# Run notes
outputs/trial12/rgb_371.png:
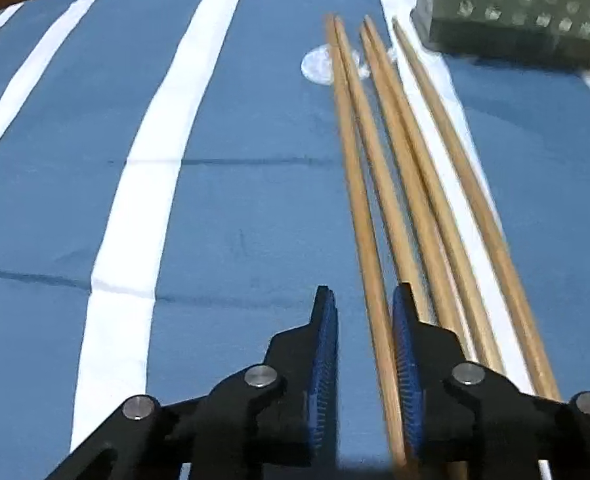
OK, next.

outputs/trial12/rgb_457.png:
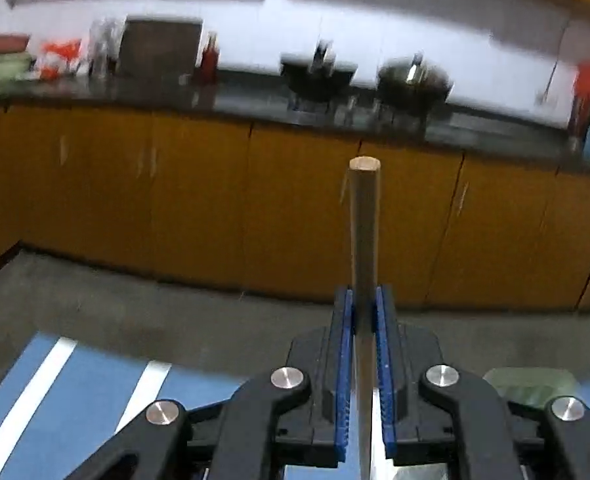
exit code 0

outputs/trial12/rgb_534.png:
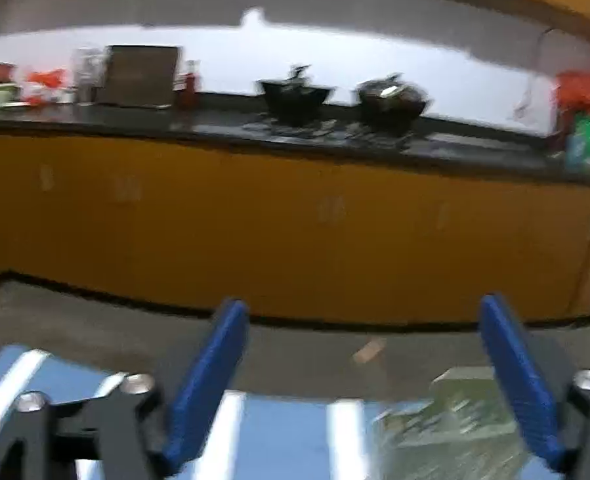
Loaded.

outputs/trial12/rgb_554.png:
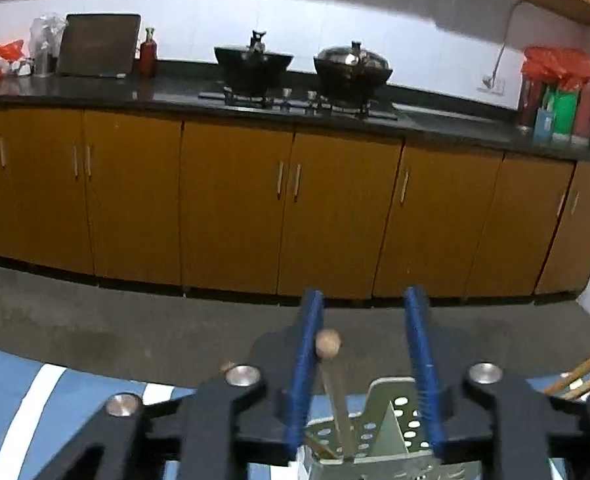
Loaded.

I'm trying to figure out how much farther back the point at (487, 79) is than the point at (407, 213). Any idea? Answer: 304 mm
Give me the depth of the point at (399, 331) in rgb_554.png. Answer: 1533 mm
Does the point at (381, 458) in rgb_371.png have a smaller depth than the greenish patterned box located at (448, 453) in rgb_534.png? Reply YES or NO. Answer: YES
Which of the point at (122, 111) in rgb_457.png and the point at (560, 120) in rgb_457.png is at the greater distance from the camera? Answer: the point at (560, 120) in rgb_457.png
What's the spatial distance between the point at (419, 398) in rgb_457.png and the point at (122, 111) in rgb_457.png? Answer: 1511 mm
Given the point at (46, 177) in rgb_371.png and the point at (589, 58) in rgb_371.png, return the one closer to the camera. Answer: the point at (46, 177) in rgb_371.png
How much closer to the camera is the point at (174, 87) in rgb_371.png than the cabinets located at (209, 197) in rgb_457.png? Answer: 1264 mm
